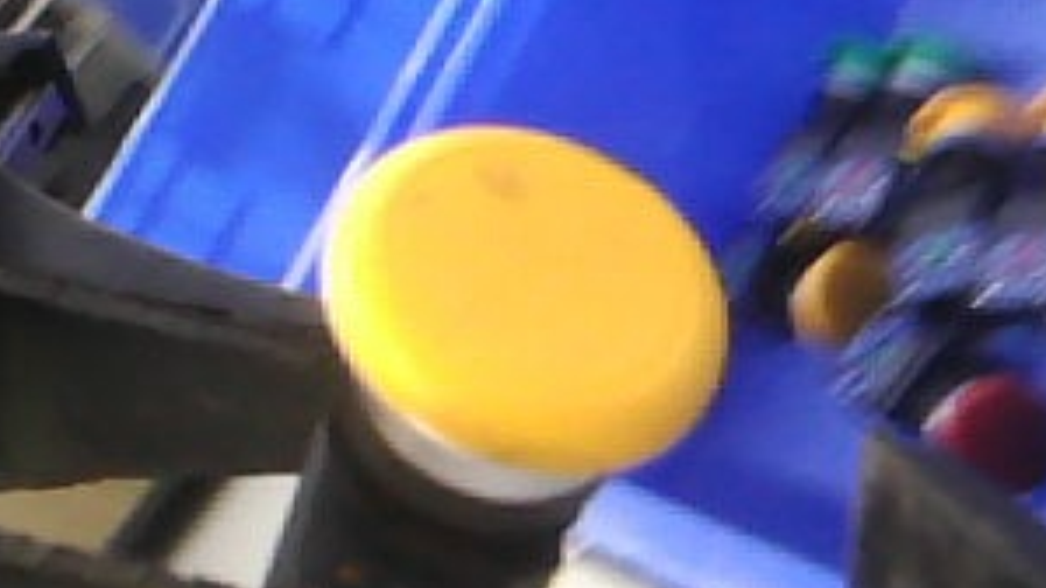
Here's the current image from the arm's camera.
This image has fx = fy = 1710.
Verify: width of the yellow-orange button seen at (519, 292) > 2 cm? (yes/no)

yes

Depth reading at the yellow-orange button seen at (519, 292)? Roughly is fine.

~15 cm

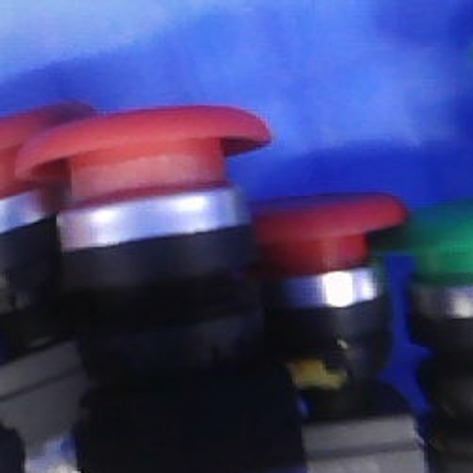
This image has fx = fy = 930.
Depth reading at the red button seen at (161, 149)? Roughly is fine.

~13 cm

